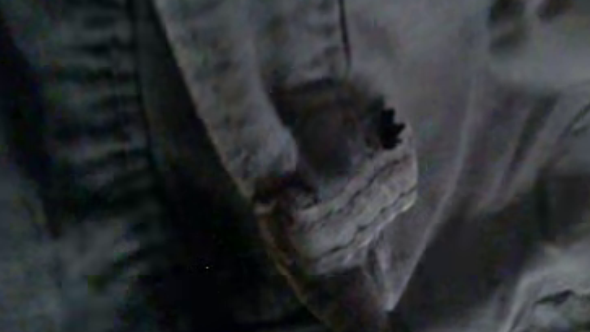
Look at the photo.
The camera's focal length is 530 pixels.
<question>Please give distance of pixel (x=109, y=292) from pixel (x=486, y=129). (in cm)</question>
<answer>approximately 11.1 centimeters</answer>
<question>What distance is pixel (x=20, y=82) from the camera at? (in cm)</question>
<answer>approximately 8.8 centimeters</answer>
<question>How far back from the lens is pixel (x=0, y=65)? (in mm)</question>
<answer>approximately 87 millimeters</answer>
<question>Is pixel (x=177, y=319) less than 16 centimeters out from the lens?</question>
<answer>yes</answer>
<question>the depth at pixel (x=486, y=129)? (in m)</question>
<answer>approximately 0.155 meters</answer>
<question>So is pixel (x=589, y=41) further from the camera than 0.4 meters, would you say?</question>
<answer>no</answer>
